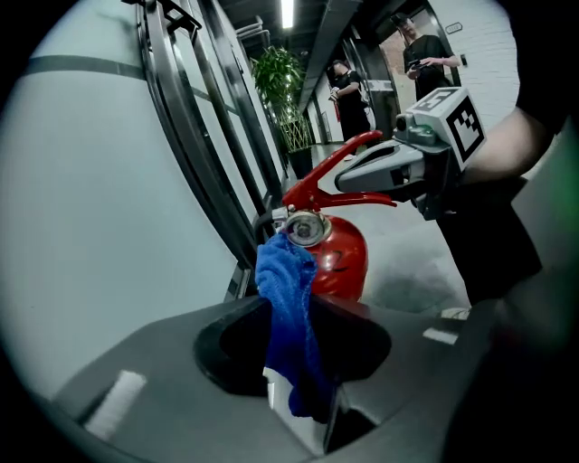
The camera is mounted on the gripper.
Given 10 centimetres, is the spot at (212, 275) nearer the camera than that? Answer yes or no.
No.
The extinguisher located at (346, 261): more than 5 centimetres from the lens or not? Answer yes or no.
Yes.
Quick sanity check: the blue cloth located at (292, 311) more than 4 centimetres out from the camera? Answer yes or no.
Yes.
Kindly provide the distance between the blue cloth located at (292, 311) and the extinguisher located at (346, 261). Report lengths in centimeters. Don't use digits.
Six centimetres.
Please compute the straight-line distance between the spot at (242, 241) and the spot at (204, 216). Report lengths in centimeters. Don't use digits.
Twelve centimetres.
Please report the distance between the lens and the spot at (407, 195). Report lengths in centimeters. Don't use digits.
Fourteen centimetres.
From this vantage point, how far off is the spot at (285, 189)? Report lengths in centimeters. Don't use digits.
One hundred seventy-six centimetres.
depth of the spot at (335, 277)
Report lengths in centimeters. Don't use digits.
Eleven centimetres.
